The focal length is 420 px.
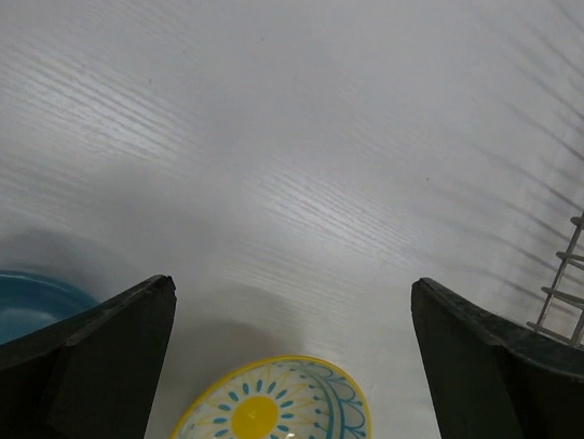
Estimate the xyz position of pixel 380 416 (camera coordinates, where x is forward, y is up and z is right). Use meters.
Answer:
(0.313, -0.151, 0.068)

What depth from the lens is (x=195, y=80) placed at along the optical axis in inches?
9.50

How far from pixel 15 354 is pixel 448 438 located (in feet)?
0.343

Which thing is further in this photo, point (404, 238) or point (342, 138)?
point (404, 238)

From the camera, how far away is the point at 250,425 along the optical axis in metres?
0.266

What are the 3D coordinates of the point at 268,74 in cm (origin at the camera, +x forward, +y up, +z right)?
(25.5, 8.6, -1.4)

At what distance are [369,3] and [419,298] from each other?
0.212m

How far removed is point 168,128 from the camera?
0.784 feet

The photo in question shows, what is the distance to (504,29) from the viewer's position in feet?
1.021

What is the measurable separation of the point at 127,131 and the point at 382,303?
0.200 meters

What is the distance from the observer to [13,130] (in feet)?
0.703

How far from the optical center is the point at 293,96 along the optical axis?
261 mm

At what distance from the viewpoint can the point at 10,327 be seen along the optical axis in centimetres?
21.2

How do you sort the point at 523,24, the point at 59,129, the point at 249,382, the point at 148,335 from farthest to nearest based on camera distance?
the point at 523,24 → the point at 249,382 → the point at 59,129 → the point at 148,335

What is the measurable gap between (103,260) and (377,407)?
0.220 metres

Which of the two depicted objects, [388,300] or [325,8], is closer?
[325,8]

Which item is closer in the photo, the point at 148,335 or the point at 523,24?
the point at 148,335

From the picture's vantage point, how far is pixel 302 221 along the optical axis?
0.895ft

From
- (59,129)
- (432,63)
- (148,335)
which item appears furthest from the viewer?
(432,63)

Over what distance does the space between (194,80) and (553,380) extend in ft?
0.744

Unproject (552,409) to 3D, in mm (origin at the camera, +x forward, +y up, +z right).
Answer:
(61, -29, 40)

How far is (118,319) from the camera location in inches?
4.22

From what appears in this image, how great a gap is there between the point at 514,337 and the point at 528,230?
0.299m
